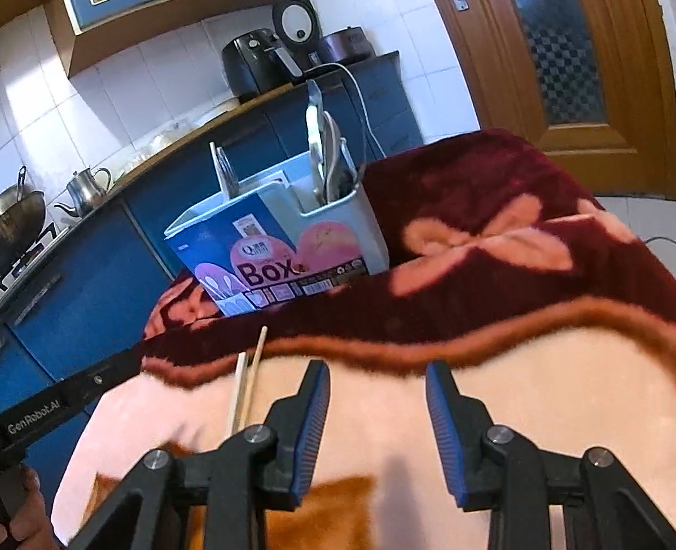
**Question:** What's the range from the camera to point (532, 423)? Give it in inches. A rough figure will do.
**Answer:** 5 inches

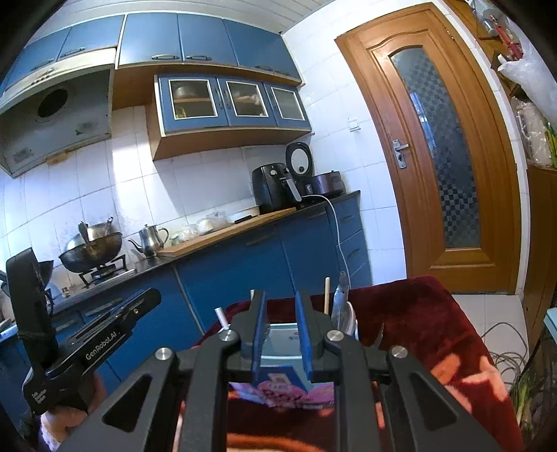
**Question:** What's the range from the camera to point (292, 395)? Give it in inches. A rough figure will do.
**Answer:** 8 inches

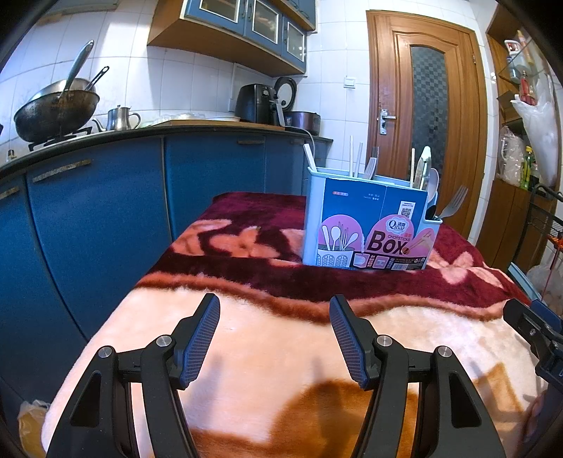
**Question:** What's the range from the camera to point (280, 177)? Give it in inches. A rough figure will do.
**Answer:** 40 inches

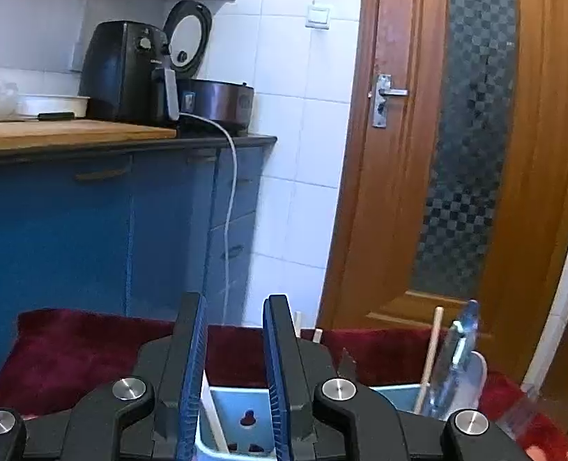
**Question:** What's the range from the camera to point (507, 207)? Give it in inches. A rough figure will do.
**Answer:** 52 inches

